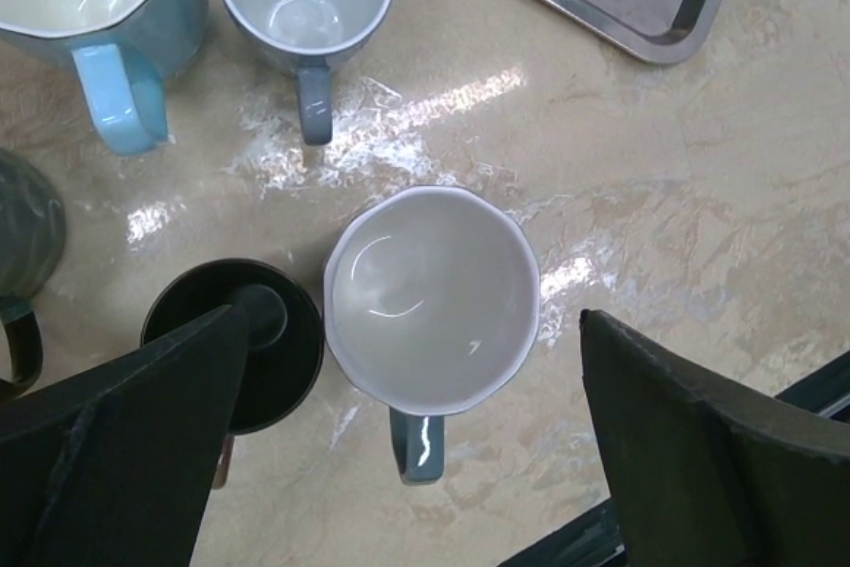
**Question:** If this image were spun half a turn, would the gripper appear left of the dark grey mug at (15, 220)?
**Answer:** yes

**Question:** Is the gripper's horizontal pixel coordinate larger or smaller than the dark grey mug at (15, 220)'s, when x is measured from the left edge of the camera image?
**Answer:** larger

